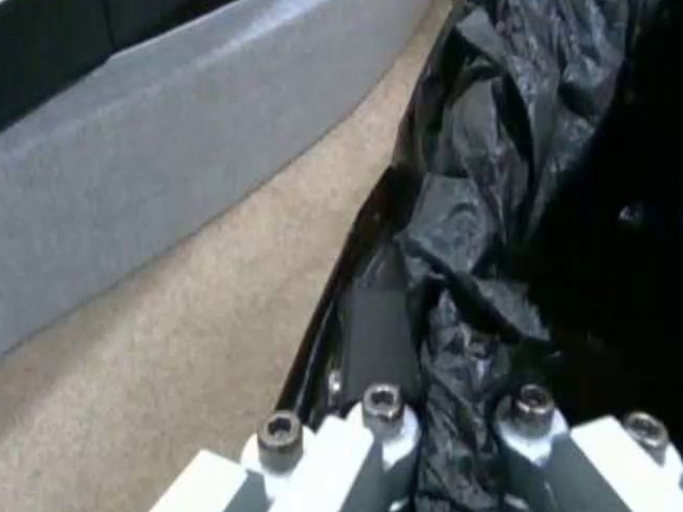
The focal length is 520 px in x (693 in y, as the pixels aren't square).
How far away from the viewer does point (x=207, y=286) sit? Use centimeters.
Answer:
Roughly 60 cm
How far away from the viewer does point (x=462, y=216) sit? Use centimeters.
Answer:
Roughly 13 cm
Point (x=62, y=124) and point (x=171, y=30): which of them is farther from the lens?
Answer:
Point (x=171, y=30)
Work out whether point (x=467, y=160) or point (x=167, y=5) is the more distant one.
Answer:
Point (x=167, y=5)
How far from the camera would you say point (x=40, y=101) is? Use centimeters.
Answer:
Roughly 44 cm
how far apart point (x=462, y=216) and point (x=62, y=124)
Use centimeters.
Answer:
Roughly 43 cm
